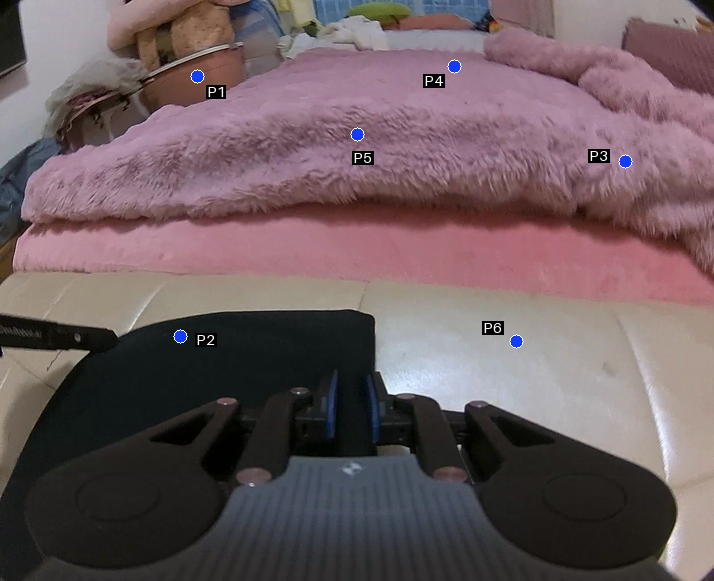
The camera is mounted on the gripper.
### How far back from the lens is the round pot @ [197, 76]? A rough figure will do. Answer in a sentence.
The estimated depth of the round pot @ [197, 76] from the camera is 1.31 m.

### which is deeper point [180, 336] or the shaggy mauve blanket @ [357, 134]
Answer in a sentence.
From the camera's viewpoint, the farther of point [180, 336] and the shaggy mauve blanket @ [357, 134] is the shaggy mauve blanket @ [357, 134].

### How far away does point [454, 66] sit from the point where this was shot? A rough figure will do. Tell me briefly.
Point [454, 66] appears at a camera distance of 0.82 m.

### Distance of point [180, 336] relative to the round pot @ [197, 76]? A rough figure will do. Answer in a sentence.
The distance separating the round pot @ [197, 76] and point [180, 336] is roughly 1.78 m.

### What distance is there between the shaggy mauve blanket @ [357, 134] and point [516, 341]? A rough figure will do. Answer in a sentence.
The shaggy mauve blanket @ [357, 134] and point [516, 341] sit about 0.21 m from each other.

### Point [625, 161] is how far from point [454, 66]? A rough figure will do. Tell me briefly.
The Euclidean distance from point [454, 66] to point [625, 161] measures 0.86 m.

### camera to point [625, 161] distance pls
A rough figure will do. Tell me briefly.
In camera coordinates, point [625, 161] has a depth of 0.21 m.

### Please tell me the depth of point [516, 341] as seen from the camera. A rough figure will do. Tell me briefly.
Point [516, 341] is at a depth of 0.19 m.

